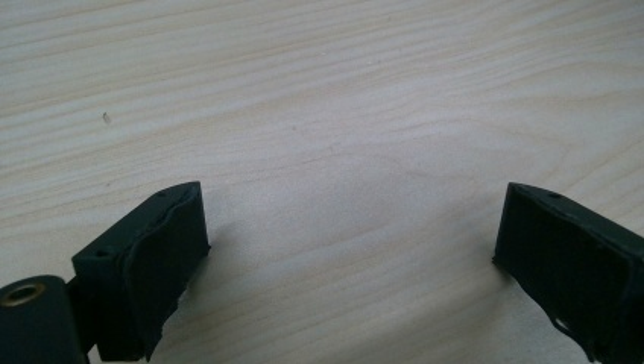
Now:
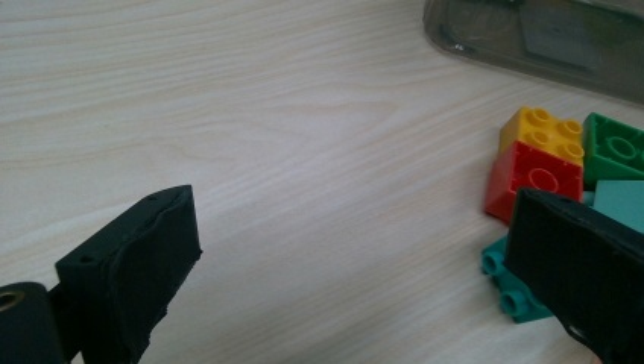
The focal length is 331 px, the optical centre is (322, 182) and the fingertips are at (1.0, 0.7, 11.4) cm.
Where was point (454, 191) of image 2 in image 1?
out of view
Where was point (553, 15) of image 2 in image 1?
out of view
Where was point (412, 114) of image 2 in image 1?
out of view
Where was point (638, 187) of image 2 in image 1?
out of view
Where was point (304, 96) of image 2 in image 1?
[543, 84]
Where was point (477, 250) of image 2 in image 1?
out of view
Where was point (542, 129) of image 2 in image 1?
out of view
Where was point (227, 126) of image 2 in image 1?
[450, 128]
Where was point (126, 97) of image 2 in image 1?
[311, 89]
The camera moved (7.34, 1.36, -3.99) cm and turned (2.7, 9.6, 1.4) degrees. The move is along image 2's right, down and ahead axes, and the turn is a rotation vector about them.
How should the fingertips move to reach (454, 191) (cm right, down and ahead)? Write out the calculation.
Match in image 1: out of view, so can't triangulate
Depth by eye ~ 16.2 cm
Right of the camera = (x - centre x) * depth / focal length = (454 - 322) * 16.2 / 331 = 6.5 cm
Down from the camera = (y - centre y) * depth / focal length = (191 - 182) * 16.2 / 331 = 0.4 cm
Offset = (right, down, depth) - fingertips = (6.5, 0.4, 16.2) - (1.0, 0.7, 11.4) = (5.5, -0.3, 4.8) cm
Between the fingers? no
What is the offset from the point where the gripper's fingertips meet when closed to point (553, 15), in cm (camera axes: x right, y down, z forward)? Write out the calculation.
Match in image 1: out of view, so can't triangulate
Depth by eye ~ 25.7 cm
Right of the camera ~ 18.2 cm
Down from the camera ~ -13.1 cm
Offset = (right, down, depth) - fingertips = (18.2, -13.1, 25.7) - (1.0, 0.7, 11.4) = (17.2, -13.8, 14.3) cm
Between the fingers? no
